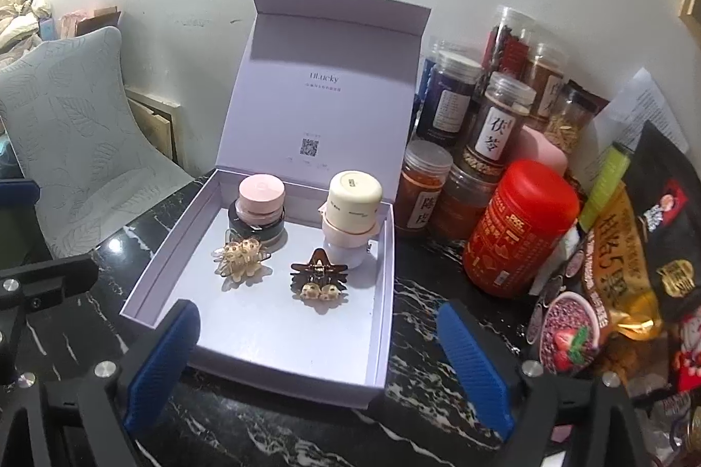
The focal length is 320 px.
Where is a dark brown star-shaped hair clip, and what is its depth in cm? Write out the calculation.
Pixel: (321, 280)
Edge pixels: (291, 274), (346, 274)
Size in pixels = 346 - 291 = 55 px
Physical size ≈ 5.5 cm
Distance from the camera = focal length × physical size / size in pixels = 320 × 5.5 / 55 = 32.0 cm
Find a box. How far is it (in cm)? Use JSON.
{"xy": [324, 87], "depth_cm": 36.2}
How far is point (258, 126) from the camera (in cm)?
37.1
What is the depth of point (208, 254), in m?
0.347
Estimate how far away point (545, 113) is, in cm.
33.1
